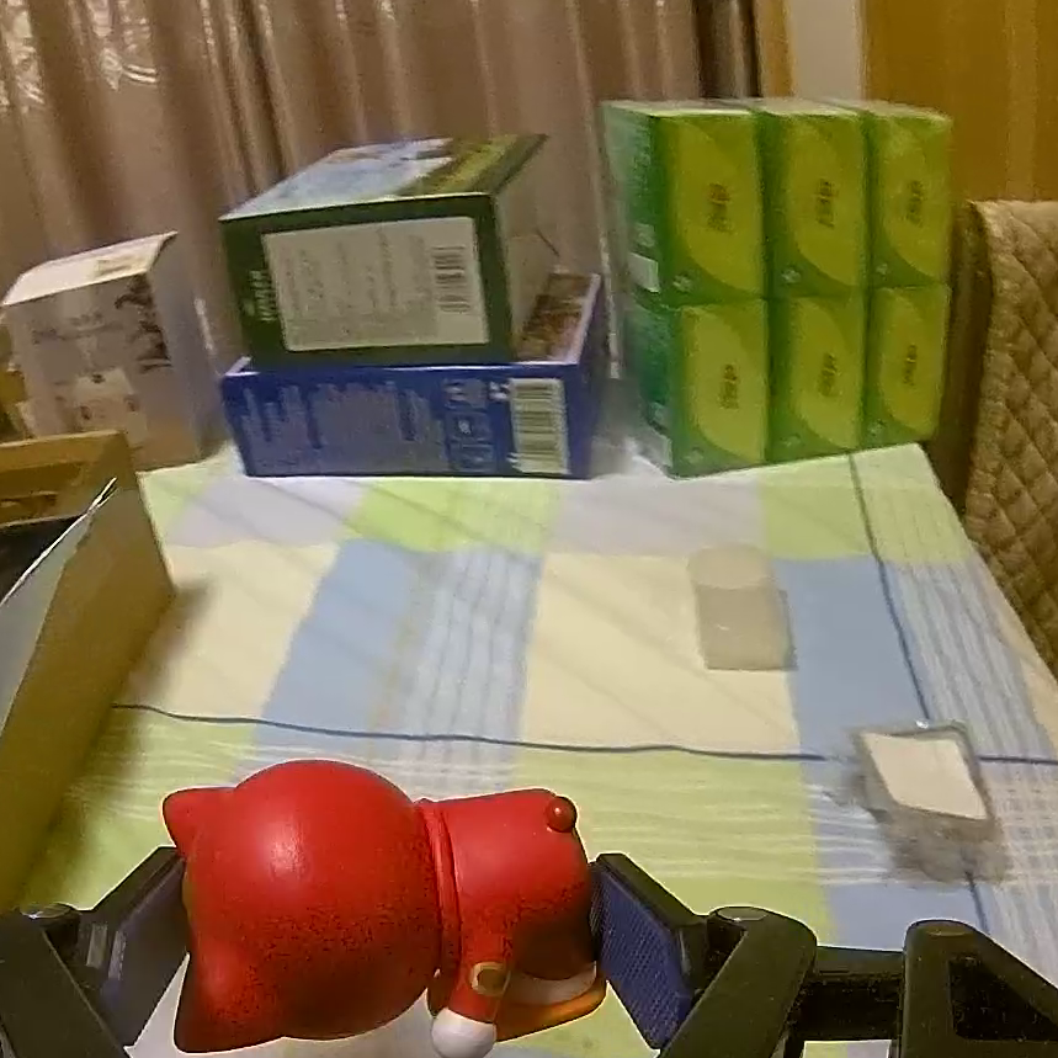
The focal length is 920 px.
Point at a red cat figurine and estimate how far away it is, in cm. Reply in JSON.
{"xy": [335, 896], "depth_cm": 11.3}
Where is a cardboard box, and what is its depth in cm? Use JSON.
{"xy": [410, 250], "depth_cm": 58.2}
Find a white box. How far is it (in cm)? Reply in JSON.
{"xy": [102, 329], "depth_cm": 69.3}
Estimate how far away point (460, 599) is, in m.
0.57
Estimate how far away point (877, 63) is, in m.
0.54
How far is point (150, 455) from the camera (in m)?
0.77
